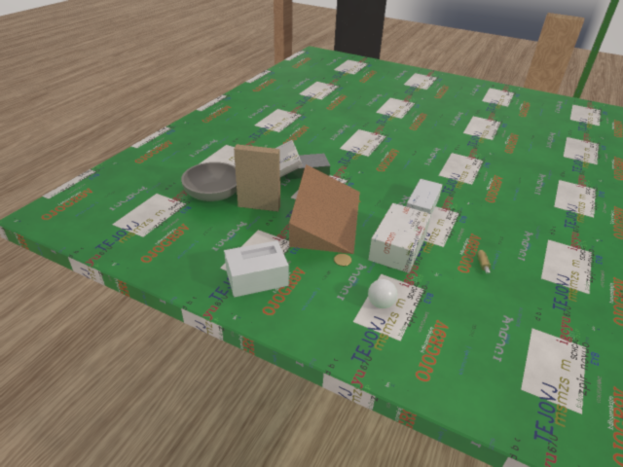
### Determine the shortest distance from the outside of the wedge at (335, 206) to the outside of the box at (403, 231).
0.023 metres

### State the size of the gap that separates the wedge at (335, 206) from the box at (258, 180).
0.030 metres

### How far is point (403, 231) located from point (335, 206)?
0.124 metres

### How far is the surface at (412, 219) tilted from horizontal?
0°

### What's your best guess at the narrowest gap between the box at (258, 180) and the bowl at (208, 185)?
0.006 metres

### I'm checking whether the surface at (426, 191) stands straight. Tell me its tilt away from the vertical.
90°

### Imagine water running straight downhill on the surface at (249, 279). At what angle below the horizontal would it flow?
90°

